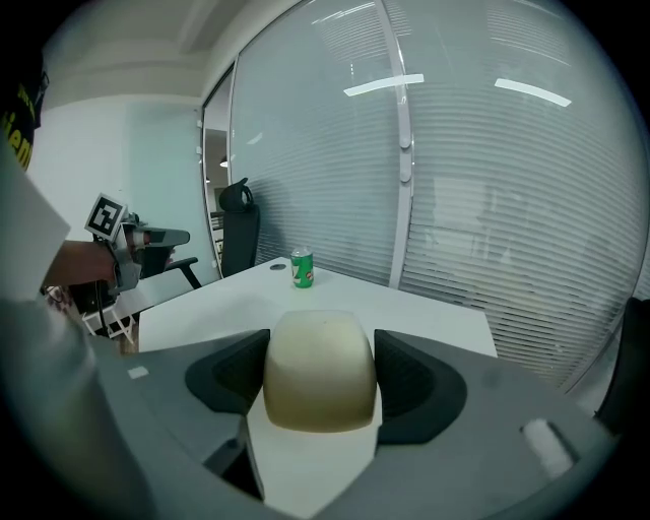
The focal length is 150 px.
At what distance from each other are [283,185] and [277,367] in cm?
73.7

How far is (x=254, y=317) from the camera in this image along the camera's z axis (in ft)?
1.092

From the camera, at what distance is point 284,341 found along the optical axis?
0.237 ft

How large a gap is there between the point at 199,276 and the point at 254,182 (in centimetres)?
153.5

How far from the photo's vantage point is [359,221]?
51.2 centimetres

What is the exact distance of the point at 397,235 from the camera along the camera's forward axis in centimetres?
43.2

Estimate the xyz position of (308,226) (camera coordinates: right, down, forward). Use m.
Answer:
(-0.069, -0.133, 0.653)

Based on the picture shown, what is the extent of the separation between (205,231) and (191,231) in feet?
0.567

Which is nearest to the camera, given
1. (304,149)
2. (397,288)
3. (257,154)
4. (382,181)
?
(382,181)

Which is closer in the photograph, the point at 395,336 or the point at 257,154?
the point at 395,336

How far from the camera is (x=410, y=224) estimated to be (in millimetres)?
411

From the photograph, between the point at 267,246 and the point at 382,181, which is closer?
the point at 382,181

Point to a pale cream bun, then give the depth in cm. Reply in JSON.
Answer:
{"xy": [319, 371], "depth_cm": 6.2}

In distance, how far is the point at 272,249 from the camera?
0.854 meters

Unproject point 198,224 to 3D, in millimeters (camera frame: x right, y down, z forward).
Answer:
(-1473, -384, 1482)

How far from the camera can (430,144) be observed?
30.8 centimetres

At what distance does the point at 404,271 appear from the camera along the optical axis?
46.0 cm

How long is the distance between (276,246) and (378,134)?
0.692 meters
